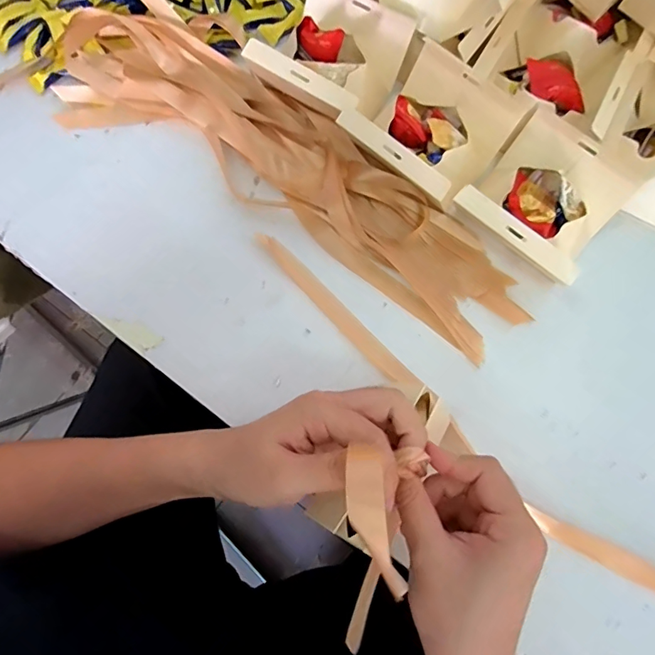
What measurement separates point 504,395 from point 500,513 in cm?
16.7

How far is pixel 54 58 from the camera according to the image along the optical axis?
504 mm

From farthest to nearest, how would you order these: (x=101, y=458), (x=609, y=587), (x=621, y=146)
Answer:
(x=621, y=146) > (x=609, y=587) > (x=101, y=458)

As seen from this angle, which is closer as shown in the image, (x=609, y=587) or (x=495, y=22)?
(x=609, y=587)

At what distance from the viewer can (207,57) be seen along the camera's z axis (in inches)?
19.95

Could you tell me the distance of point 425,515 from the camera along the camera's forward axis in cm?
30.4

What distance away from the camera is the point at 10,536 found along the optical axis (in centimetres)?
36.1

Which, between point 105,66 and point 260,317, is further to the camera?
point 105,66

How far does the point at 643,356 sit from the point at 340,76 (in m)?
0.406

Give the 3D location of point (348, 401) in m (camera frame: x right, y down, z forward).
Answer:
(0.014, 0.051, 0.324)

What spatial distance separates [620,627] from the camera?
0.382m

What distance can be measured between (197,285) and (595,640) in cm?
45.5

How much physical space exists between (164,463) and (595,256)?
453 mm

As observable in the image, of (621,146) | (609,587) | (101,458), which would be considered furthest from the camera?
(621,146)

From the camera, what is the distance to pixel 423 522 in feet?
0.992

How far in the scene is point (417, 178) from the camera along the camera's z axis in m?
0.437

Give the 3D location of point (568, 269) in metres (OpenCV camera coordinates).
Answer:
(0.211, -0.051, 0.414)

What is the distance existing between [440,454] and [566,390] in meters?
0.190

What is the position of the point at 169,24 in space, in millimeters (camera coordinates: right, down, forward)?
(-166, -318, 496)

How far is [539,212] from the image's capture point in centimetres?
45.1

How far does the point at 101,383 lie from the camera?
59.8 centimetres

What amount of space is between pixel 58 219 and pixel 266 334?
0.786 feet

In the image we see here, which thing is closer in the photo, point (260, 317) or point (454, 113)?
point (260, 317)
